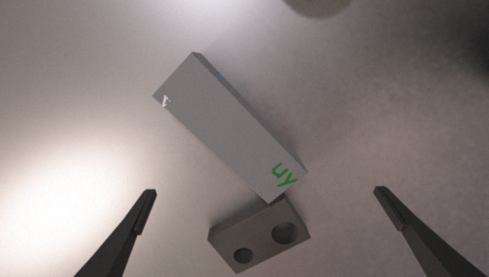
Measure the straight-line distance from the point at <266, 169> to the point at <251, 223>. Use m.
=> 0.07
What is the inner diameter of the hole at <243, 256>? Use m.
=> 0.02
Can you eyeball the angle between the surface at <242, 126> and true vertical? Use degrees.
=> 90
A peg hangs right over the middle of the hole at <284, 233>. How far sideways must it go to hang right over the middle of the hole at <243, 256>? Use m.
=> 0.05
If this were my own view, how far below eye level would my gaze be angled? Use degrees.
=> 72
